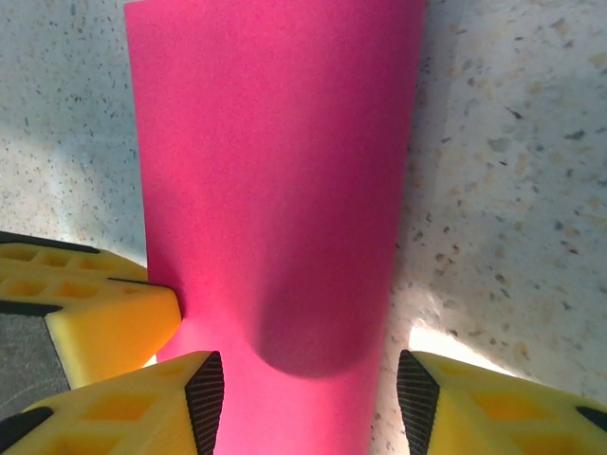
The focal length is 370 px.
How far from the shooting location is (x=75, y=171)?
0.199m

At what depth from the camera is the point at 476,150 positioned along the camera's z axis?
0.292ft

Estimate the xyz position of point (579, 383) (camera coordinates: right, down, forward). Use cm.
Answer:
(6.6, 3.6, 8.8)

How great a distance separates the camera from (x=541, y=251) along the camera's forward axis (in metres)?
0.086

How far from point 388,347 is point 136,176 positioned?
0.132 meters

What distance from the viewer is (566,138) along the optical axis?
7.9 cm

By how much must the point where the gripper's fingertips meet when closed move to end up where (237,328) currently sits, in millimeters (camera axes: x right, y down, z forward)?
(-20, -8, 7)

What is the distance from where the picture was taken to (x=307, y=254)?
8.4 cm

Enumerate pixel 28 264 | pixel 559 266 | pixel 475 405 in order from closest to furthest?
pixel 475 405 < pixel 559 266 < pixel 28 264

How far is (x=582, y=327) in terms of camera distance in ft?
0.278

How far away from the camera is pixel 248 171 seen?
8.4 centimetres

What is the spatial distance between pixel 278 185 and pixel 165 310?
6.5 centimetres

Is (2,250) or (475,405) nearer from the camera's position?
(475,405)

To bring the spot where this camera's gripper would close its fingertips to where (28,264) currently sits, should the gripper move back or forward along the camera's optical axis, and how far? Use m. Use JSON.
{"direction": "forward", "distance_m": 0.024}

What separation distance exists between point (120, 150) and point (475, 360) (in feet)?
0.545

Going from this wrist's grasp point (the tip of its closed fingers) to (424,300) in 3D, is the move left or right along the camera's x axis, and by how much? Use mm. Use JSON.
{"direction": "right", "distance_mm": 32}

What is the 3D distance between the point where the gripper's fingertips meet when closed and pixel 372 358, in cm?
1.8

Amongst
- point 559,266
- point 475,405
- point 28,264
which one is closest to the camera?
point 475,405

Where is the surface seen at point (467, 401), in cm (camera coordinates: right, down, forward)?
(2.9, 3.0, 6.5)

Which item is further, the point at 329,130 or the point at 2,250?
the point at 2,250

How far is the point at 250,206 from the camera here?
0.284ft

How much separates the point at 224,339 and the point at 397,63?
3.27 inches

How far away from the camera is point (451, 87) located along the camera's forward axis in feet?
0.292

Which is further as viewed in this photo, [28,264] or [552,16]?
[28,264]

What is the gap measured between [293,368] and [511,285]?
5.8 cm

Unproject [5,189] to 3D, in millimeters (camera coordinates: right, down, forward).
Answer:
(-212, -30, 260)

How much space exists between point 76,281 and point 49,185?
0.141 m
